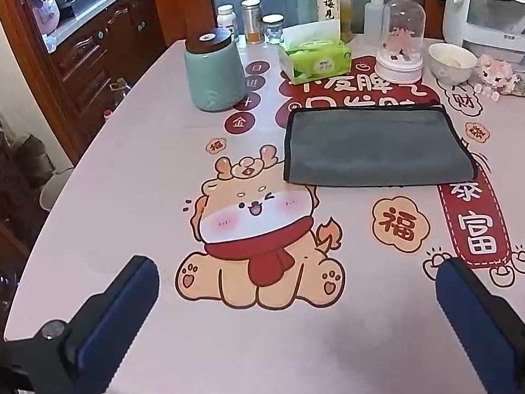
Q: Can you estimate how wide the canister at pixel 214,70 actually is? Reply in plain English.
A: The canister at pixel 214,70 is roughly 0.105 m across.
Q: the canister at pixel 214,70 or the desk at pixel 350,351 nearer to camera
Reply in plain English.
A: Out of the canister at pixel 214,70 and the desk at pixel 350,351, closest to the camera is the desk.
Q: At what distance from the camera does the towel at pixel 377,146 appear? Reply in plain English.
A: The depth at the towel at pixel 377,146 is 0.518 m.
